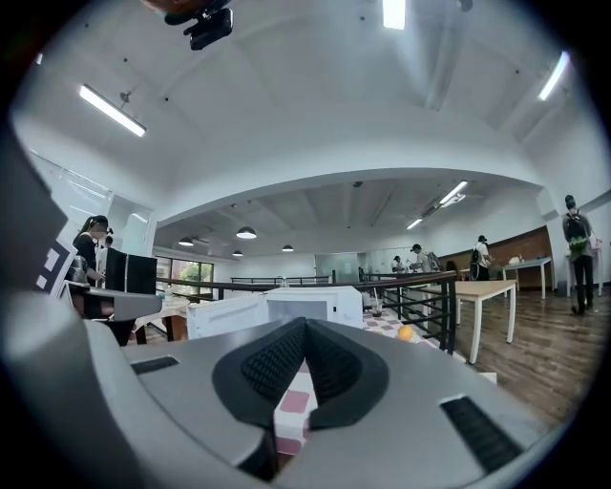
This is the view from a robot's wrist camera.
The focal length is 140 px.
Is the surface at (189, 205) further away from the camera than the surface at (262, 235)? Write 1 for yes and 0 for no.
0
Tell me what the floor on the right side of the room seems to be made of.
Wood or wood-look planks
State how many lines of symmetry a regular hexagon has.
A regular hexagon has six lines of symmetry.
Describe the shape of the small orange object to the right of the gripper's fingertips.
Round, like a ball
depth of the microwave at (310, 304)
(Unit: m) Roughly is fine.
0.6 m
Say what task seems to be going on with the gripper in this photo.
Possibly approaching a white microwave
